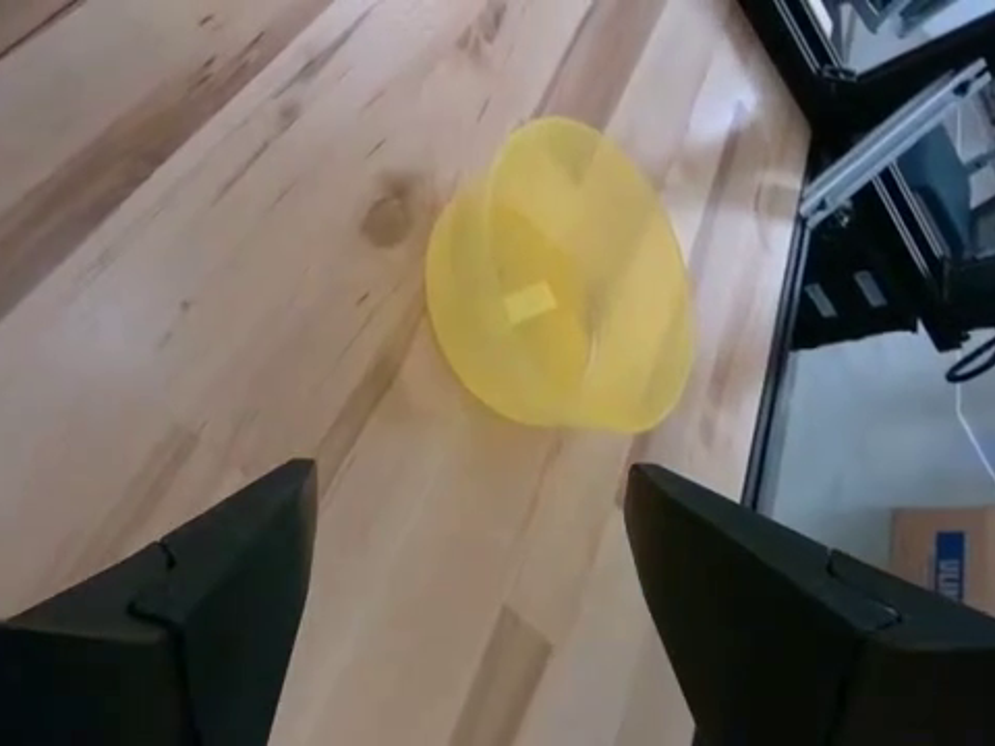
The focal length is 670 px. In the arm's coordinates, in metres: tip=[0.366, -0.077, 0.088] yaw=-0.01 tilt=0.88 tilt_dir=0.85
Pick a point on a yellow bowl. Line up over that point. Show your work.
Yellow bowl: pixel (558, 289)
Spot straight below the gripper: (231, 527)
Error right in the picture ≈ 0.140 m
Error up in the picture ≈ 0.107 m
Picture right, in the arm's axes = (cos(yaw), sin(yaw)) = (cos(-0.01), sin(-0.01)) = (1.000, -0.010)
Picture up, in the arm's axes = (-sin(yaw), cos(yaw)) = (0.010, 1.000)
Move = error right * picture right + error up * picture up = 0.140 * (1.000, -0.010) + 0.107 * (0.010, 1.000) = (0.141, 0.106) m
Goal = tip + move = (0.366, -0.077) + (0.141, 0.106) = (0.507, 0.029) m
Length of the move = sqrt(0.141^2 + 0.106^2) = 0.176 m
Lined up before moving (within 0.02 m)? 0.176 >= 0.02, so no
